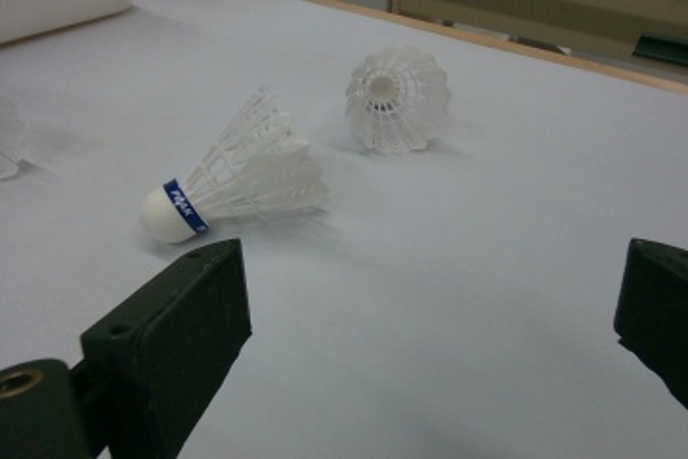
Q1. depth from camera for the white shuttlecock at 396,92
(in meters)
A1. About 0.252 m.

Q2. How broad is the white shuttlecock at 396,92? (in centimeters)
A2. I'd say 6.0 cm.

